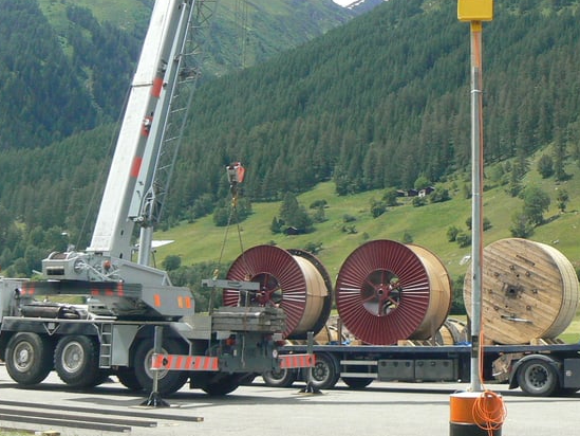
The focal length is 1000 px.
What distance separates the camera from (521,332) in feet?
82.0

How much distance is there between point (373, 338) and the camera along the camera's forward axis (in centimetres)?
2688

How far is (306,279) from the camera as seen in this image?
28.2 meters

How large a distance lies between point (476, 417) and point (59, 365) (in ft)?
48.0

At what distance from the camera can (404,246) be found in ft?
87.9

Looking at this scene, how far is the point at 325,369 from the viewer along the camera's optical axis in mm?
25993

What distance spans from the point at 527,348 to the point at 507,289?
212 cm

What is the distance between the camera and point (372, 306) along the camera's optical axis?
27.1m

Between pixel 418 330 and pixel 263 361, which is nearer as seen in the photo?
pixel 263 361

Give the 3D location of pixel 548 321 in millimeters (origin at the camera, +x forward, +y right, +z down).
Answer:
(24703, 6405, 2550)

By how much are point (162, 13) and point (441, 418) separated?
503 inches

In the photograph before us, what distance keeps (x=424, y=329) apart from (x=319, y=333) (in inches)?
164

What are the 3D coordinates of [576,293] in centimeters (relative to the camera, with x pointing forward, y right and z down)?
(2559, 735, 194)

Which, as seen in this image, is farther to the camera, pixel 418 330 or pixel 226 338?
pixel 418 330

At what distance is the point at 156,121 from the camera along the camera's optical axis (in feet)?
81.6

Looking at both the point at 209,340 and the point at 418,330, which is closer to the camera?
the point at 209,340

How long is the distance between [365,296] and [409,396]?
3563 mm

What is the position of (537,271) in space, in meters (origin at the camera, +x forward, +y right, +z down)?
(25.29, 6.26, 1.35)

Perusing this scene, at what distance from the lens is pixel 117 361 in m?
22.4

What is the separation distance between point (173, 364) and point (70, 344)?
13.4ft

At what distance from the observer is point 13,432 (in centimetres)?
1436
